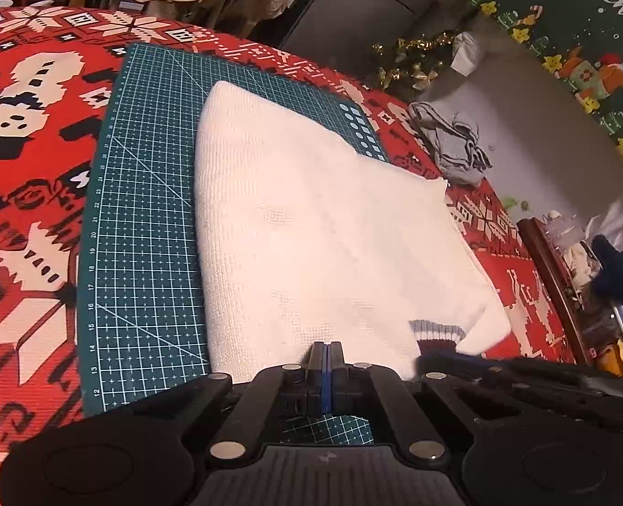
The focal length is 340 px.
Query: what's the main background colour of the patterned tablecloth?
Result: bright red
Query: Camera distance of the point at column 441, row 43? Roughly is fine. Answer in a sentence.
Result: The point at column 441, row 43 is at a depth of 1.20 meters.
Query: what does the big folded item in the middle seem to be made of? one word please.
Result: fabric
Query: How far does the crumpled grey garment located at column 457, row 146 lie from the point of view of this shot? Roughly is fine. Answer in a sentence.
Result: Measured from the camera, the crumpled grey garment located at column 457, row 146 is 0.47 meters away.
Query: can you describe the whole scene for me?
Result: a folded cream knit garment is lying on a green gridded cutting mat, on a table with a red festive-patterned cloth. a black gripper reaches in from the bottom, and there's a crumpled grey cloth further back on the table. the background has christmas-style decorations and some clutter off to the right.
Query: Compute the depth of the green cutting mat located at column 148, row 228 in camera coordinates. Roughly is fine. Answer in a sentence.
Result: Along the camera's viewing axis, the green cutting mat located at column 148, row 228 is 0.17 meters out.
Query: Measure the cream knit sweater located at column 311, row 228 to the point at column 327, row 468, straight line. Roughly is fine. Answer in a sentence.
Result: Measured in 3D, the distance from the cream knit sweater located at column 311, row 228 to the point at column 327, row 468 is 0.15 meters.
